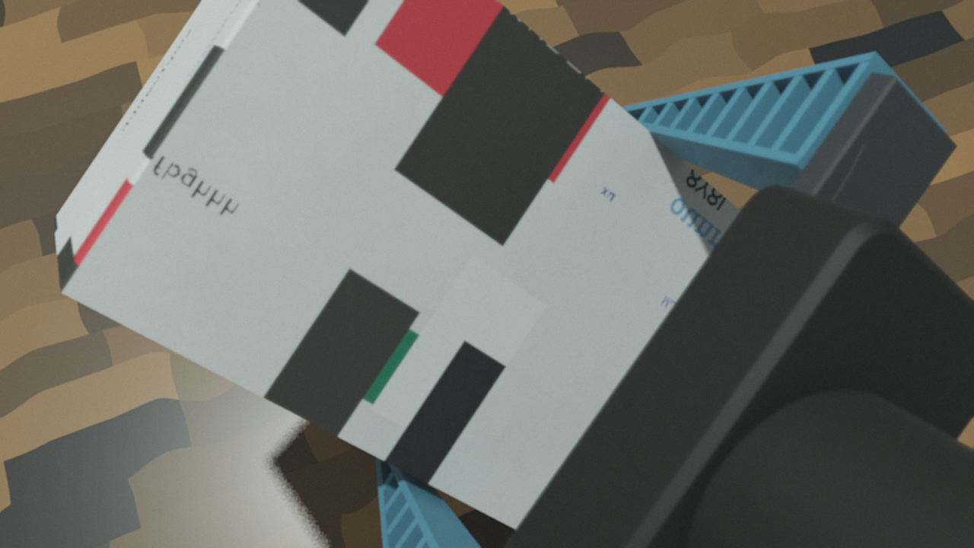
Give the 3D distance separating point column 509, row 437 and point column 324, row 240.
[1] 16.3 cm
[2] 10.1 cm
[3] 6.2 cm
[3] 6.2 cm

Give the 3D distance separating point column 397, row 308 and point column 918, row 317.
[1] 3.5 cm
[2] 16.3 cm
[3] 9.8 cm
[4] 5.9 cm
[3] 9.8 cm

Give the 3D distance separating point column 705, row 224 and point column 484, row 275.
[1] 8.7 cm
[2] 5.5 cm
[2] 5.5 cm

